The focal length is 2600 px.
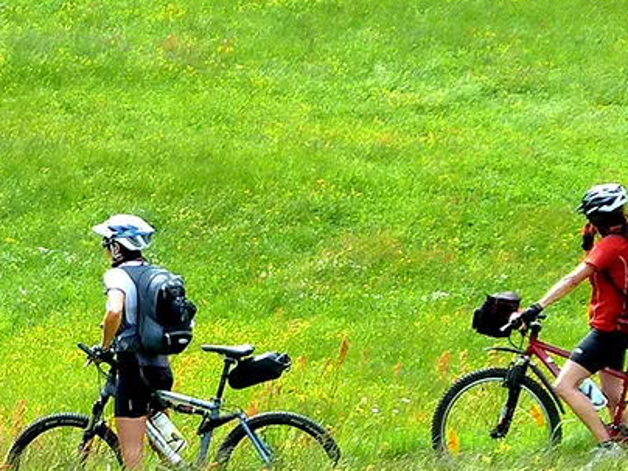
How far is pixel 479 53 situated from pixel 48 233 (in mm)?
22731

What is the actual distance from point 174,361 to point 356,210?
1446cm

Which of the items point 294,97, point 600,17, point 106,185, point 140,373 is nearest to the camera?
point 140,373

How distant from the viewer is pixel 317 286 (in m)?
35.8

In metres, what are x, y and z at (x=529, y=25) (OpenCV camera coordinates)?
(5.27, -5.13, 64.18)

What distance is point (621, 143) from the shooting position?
156ft

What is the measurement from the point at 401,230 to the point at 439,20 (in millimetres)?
25665

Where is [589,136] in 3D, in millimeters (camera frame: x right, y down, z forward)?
(5113, -1842, 48610)

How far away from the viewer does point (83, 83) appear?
5489 cm

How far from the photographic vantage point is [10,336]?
102 feet

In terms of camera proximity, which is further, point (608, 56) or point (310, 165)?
point (608, 56)

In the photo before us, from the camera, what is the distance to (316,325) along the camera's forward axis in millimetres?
31914

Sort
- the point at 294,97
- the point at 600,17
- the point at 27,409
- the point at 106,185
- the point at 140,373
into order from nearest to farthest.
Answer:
the point at 140,373, the point at 27,409, the point at 106,185, the point at 294,97, the point at 600,17

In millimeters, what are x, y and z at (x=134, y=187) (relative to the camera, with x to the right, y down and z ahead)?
(-2976, -800, 43139)

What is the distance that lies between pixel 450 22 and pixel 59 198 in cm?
2382

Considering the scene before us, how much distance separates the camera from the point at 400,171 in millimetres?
44162

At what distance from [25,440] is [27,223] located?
23.8 meters

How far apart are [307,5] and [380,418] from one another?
45377 millimetres

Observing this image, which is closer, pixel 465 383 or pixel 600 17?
pixel 465 383

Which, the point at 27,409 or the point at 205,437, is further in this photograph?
the point at 27,409

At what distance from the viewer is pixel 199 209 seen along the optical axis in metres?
41.4

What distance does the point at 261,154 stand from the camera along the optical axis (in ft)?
150

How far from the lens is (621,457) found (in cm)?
1704
